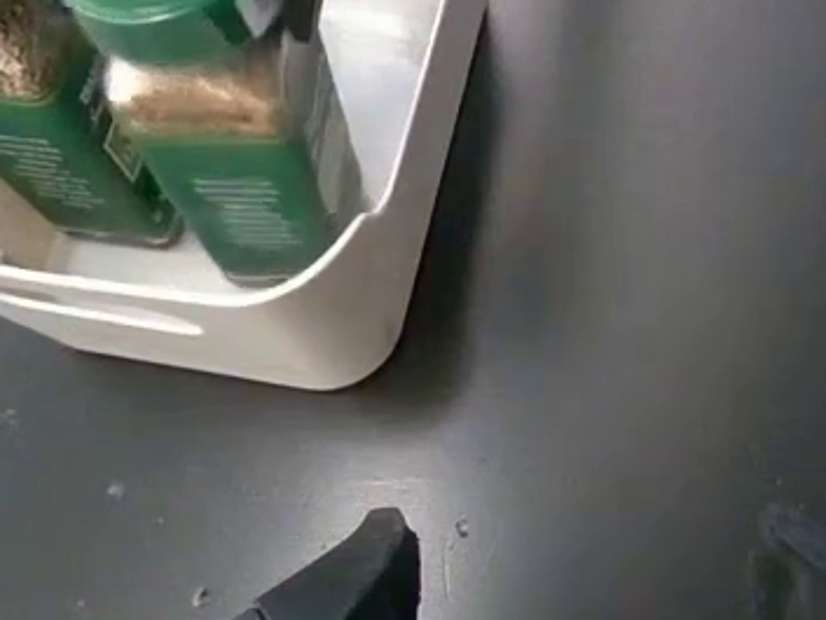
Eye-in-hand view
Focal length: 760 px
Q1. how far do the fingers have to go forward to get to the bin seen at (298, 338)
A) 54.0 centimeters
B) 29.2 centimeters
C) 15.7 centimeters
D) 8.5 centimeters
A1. D

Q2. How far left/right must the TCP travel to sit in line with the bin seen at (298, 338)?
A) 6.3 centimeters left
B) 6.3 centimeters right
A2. A

